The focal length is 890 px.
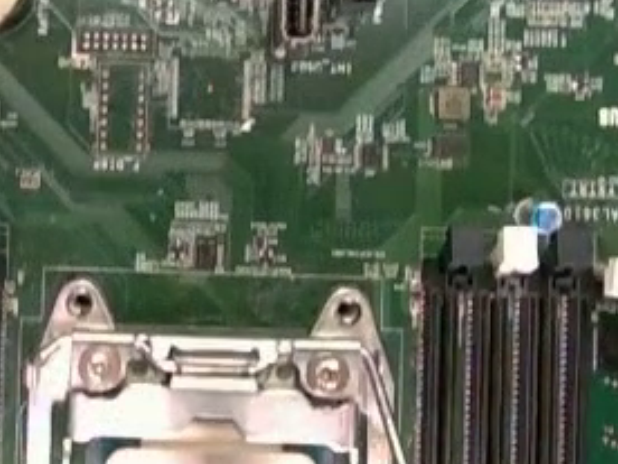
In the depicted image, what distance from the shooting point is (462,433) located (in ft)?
0.636

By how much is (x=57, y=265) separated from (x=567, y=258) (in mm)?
102

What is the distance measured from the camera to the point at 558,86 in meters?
0.200

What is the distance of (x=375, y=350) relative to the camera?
0.629 ft

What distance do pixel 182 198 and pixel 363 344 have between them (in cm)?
4.9

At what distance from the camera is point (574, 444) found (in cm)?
19.7

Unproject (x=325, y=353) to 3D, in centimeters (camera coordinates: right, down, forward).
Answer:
(0.3, 2.5, 18.7)

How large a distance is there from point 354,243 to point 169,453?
2.29 inches

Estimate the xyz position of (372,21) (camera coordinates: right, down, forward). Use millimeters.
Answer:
(13, -45, 193)

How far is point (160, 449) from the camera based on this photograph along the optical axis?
7.04 inches

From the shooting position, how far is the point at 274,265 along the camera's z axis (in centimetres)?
19.0

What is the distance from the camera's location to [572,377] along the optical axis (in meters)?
0.196

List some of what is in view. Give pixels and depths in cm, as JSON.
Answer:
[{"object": "socket", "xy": [218, 366], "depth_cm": 18.2}]

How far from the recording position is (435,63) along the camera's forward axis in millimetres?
195

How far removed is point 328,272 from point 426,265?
21 millimetres
